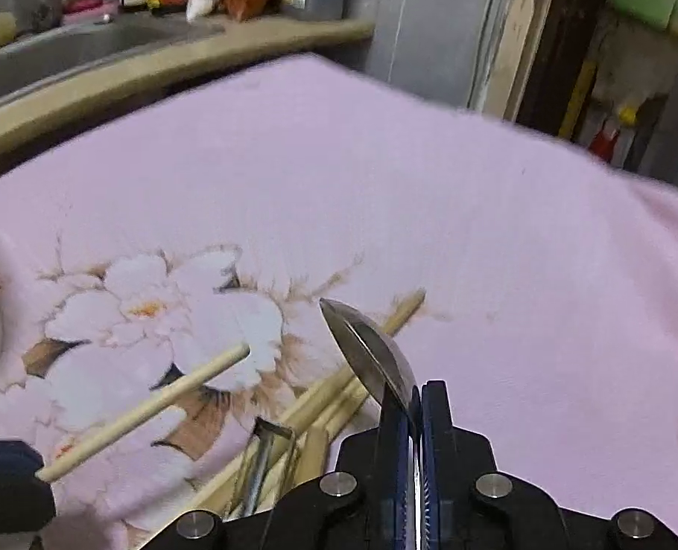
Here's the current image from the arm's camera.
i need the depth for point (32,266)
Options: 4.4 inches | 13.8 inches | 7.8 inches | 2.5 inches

7.8 inches

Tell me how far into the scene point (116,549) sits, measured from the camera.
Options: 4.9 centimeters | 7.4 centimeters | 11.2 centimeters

11.2 centimeters

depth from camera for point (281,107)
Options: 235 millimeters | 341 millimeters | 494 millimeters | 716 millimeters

341 millimeters

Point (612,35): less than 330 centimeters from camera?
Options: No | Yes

Yes

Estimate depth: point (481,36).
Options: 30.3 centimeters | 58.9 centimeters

58.9 centimeters

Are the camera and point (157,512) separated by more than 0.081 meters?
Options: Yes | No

Yes

